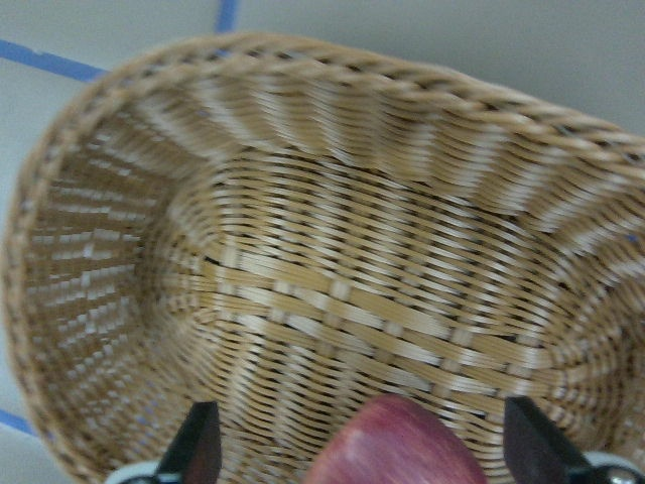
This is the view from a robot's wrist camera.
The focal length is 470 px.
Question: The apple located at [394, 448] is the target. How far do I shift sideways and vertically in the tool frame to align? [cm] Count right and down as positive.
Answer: [1.9, 3.7]

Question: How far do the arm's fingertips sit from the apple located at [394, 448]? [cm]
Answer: 5.8

